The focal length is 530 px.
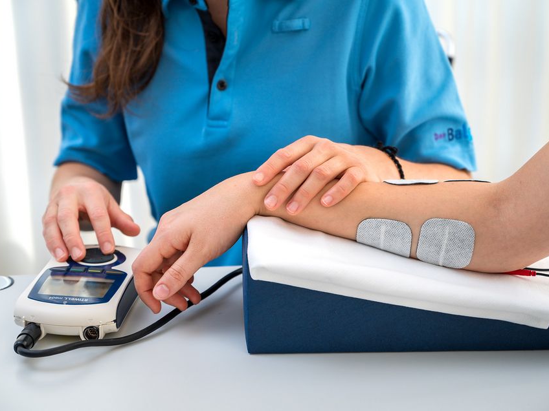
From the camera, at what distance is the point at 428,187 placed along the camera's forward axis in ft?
2.00

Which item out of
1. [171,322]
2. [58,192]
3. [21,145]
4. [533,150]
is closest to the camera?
[171,322]

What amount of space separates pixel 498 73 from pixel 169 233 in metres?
1.74

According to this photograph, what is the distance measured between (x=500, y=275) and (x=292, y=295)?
9.1 inches

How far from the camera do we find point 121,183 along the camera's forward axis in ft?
3.76

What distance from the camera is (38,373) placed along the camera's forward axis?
1.70 ft

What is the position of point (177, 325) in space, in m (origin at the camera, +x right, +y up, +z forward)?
(-0.11, -0.14, 0.61)

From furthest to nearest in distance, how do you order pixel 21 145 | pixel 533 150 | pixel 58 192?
pixel 533 150 → pixel 21 145 → pixel 58 192

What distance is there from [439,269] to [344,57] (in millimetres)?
466

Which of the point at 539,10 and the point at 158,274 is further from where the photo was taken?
the point at 539,10

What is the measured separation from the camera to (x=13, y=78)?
164 centimetres

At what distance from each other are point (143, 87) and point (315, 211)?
50 centimetres

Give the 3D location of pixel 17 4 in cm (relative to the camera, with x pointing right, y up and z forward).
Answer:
(-78, 61, 161)

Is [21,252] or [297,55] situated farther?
[21,252]

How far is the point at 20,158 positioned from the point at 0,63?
0.29 meters

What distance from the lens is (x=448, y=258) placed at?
566 millimetres

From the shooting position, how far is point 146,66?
0.94 m

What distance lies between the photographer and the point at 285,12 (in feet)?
2.93

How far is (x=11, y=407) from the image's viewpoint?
47 centimetres

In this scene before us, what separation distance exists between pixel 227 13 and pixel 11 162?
3.57ft

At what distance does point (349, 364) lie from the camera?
20.9 inches

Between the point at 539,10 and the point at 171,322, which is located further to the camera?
the point at 539,10

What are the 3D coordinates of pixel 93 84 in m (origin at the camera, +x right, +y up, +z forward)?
(-0.33, 0.22, 0.98)
